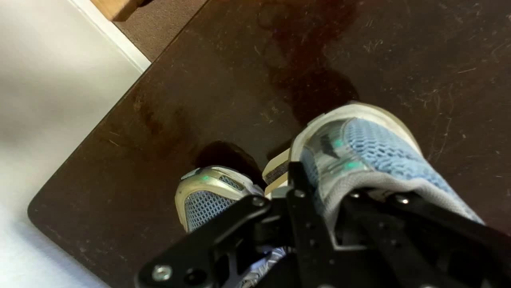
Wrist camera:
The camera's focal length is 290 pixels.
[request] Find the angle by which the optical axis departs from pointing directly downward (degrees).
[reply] 23
